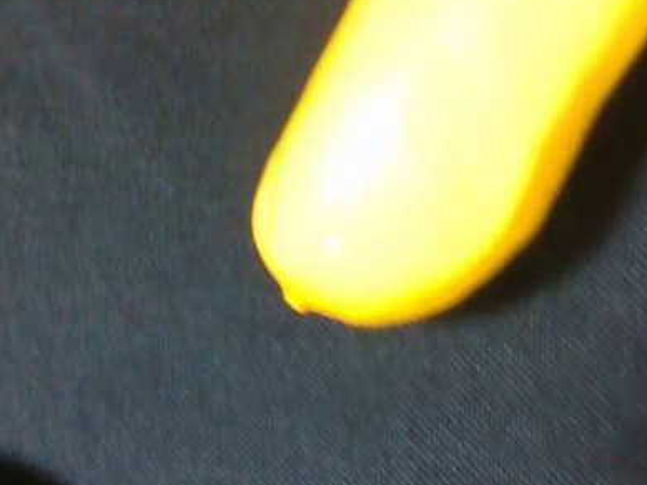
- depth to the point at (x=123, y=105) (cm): 28.4
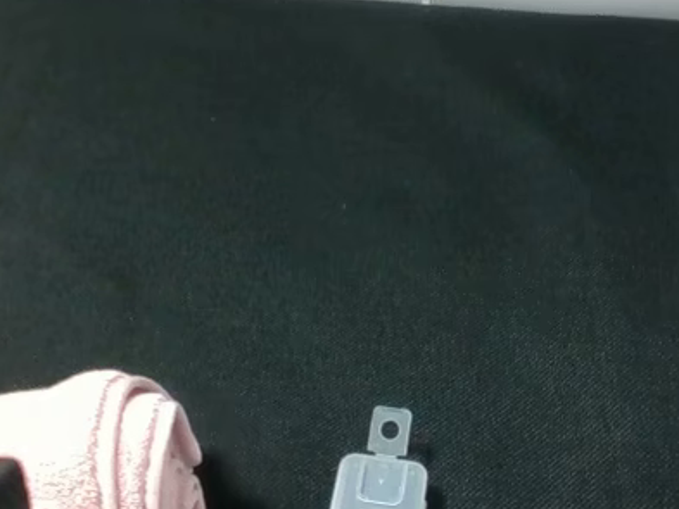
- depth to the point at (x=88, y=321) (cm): 48.5
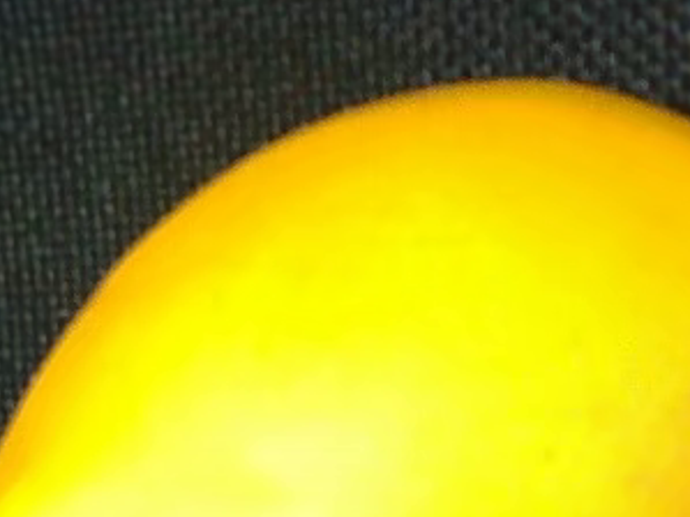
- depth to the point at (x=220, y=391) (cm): 9.0
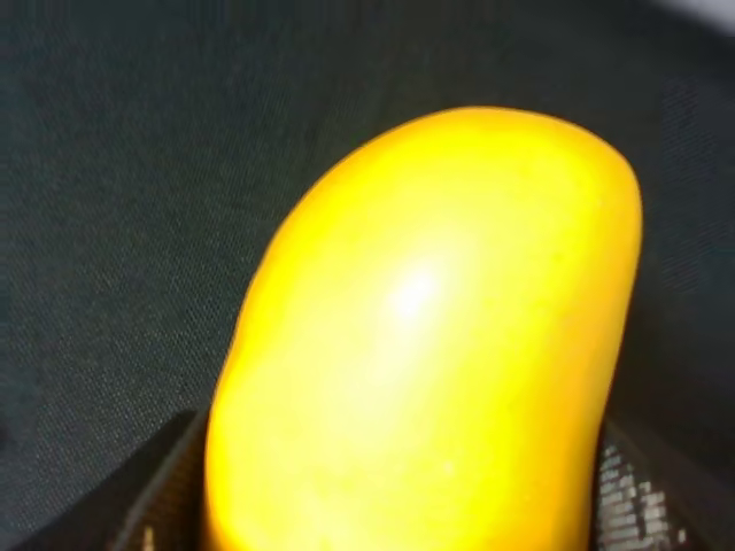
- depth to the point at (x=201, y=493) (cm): 10.6
